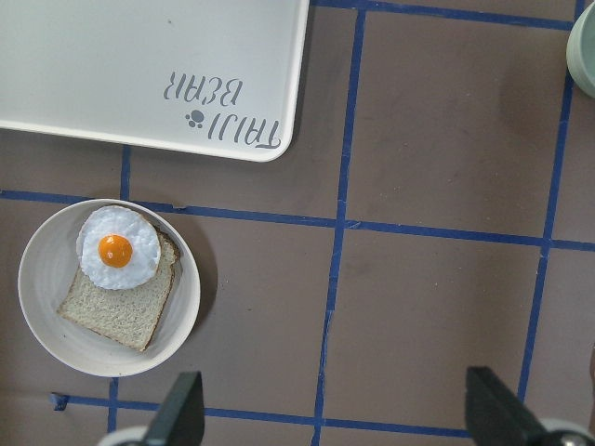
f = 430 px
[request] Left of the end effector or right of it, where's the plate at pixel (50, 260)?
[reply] left
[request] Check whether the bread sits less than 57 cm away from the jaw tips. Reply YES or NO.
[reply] YES
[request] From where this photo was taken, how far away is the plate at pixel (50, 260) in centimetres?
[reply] 48.2 cm
